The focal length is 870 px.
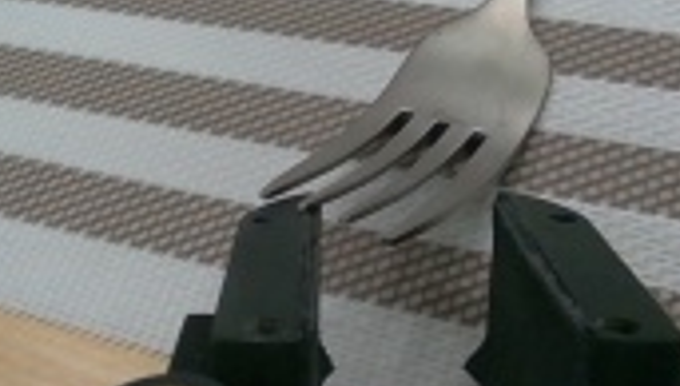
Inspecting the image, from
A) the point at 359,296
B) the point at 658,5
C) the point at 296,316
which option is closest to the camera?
the point at 296,316

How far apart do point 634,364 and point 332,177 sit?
69 mm

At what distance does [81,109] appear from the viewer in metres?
0.149

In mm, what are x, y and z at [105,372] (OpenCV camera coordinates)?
(-33, 25, 121)

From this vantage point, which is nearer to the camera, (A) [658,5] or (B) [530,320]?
(B) [530,320]

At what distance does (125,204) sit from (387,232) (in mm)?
42

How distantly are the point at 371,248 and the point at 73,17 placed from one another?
7.8 cm

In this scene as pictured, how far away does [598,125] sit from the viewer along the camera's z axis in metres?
0.130

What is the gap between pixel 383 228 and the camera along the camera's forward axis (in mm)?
126

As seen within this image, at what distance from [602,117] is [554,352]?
6.4cm

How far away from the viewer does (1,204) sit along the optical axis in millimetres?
140

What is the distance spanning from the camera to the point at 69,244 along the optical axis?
134mm

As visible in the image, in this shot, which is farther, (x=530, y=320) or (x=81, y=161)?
(x=81, y=161)

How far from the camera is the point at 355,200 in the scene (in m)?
0.129

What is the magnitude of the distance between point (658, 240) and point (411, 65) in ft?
0.156

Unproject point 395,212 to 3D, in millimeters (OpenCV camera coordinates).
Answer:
(8, 3, 127)

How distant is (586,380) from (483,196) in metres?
0.057

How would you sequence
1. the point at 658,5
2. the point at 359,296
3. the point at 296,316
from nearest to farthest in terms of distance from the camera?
the point at 296,316 < the point at 359,296 < the point at 658,5

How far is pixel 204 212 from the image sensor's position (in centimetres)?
13.3

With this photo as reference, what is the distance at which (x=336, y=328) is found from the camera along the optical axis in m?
0.118

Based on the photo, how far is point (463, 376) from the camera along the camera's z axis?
0.112 metres

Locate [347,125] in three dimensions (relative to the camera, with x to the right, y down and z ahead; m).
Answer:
(0.001, -0.011, 0.138)
